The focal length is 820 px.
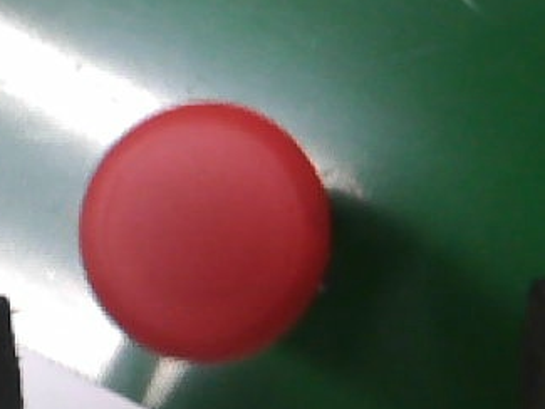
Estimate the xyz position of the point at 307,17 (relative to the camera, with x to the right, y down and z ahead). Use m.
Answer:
(0.009, -0.046, 0.199)

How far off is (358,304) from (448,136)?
0.045m

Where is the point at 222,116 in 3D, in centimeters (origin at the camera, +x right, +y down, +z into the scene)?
(-0.7, -1.1, 10.7)

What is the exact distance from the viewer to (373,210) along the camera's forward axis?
199mm

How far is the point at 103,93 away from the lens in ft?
0.657

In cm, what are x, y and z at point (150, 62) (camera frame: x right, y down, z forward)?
(-3.0, -3.5, 20.0)

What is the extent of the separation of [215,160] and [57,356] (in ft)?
0.368

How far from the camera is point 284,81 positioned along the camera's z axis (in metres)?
0.199

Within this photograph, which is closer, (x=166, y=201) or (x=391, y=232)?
(x=166, y=201)

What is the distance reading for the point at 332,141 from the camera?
7.84 inches

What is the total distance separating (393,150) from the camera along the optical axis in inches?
7.82

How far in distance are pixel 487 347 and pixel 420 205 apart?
36mm

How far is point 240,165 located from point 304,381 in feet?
0.347

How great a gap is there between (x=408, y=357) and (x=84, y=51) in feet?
0.351

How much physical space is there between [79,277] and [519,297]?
4.09 inches

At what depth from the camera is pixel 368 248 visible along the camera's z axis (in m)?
0.199

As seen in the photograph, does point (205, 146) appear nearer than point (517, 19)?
Yes

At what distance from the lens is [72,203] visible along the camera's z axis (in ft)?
0.657

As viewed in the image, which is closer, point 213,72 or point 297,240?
point 297,240

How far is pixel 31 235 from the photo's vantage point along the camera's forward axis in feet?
0.657

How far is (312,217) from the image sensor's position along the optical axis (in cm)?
10.6
